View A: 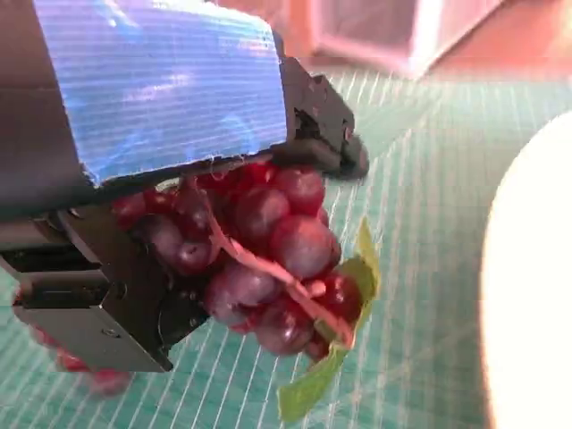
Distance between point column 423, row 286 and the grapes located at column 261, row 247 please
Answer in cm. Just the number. 11.2
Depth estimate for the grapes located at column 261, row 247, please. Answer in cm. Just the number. 9.9
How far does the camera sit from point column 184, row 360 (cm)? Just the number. 17.0
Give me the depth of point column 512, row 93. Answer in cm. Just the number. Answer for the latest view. 26.4
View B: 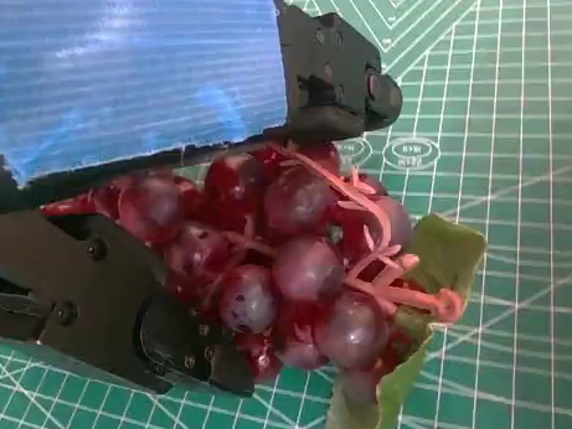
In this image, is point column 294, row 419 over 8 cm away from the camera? Yes
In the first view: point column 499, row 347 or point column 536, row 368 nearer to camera point column 499, row 347
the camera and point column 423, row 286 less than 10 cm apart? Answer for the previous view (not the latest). No
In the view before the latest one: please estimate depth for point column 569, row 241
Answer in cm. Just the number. 16.4
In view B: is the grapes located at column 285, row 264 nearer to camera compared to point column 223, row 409 Yes
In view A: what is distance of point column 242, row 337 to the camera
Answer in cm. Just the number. 17.3
